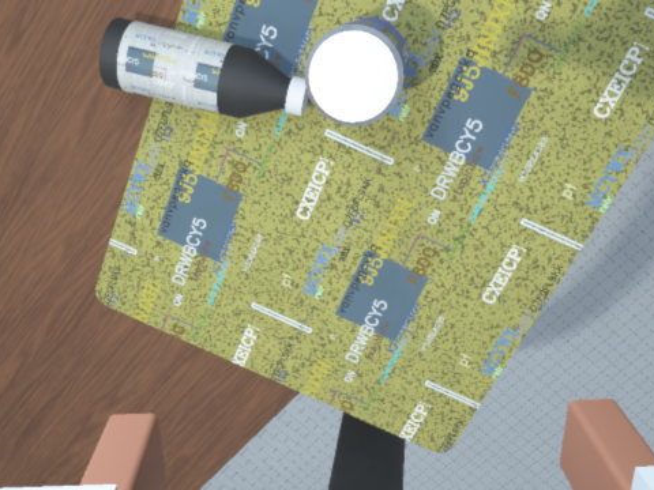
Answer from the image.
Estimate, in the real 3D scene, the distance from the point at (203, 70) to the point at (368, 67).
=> about 15 cm
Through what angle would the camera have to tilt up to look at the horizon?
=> about 67 degrees
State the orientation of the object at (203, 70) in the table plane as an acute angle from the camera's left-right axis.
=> about 12 degrees
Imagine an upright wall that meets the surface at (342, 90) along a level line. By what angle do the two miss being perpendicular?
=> about 0 degrees
